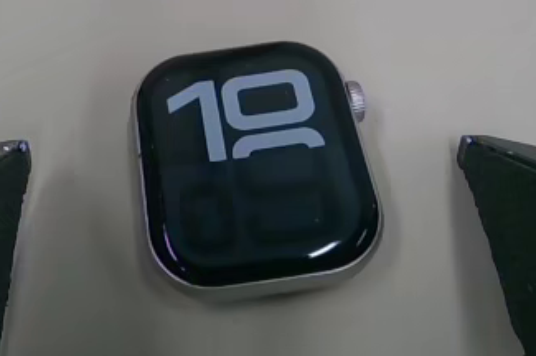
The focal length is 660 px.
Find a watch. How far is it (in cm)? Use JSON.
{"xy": [263, 206], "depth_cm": 9.7}
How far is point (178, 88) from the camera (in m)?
0.11
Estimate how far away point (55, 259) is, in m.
0.11
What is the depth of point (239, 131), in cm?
10.4
